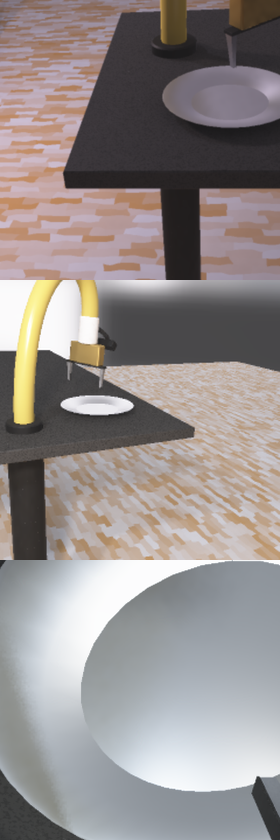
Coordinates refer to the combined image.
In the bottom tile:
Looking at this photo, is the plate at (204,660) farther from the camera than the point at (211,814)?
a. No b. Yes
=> a
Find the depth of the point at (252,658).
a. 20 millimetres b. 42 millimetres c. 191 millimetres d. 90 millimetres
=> c
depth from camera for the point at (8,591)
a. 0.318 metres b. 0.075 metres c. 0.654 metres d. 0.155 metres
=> d
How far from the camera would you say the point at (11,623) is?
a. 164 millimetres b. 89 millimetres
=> a
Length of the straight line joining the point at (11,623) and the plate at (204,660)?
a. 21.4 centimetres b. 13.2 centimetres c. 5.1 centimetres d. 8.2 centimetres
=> d
